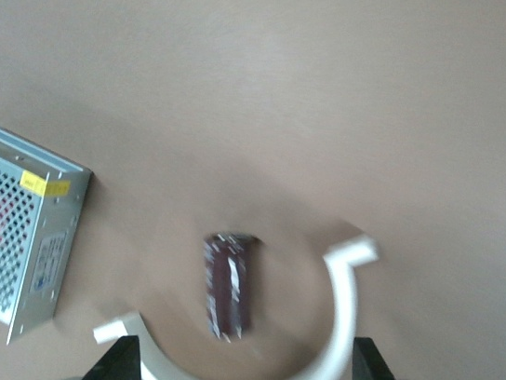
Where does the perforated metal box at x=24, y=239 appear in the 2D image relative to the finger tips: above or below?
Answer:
In the 2D image, the perforated metal box at x=24, y=239 is above the finger tips.
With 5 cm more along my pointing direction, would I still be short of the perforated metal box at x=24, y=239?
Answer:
yes
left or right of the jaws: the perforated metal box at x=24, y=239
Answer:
It's left for the perforated metal box at x=24, y=239.
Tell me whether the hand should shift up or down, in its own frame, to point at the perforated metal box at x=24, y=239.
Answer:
It's up in the gripper's frame.
